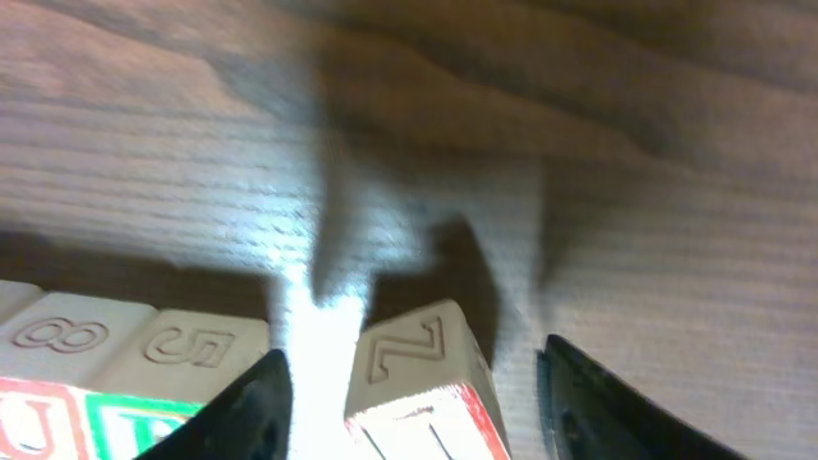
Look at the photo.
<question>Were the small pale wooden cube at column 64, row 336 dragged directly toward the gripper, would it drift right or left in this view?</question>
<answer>right</answer>
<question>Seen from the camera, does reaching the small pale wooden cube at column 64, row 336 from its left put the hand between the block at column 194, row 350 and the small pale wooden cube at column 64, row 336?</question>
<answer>no</answer>
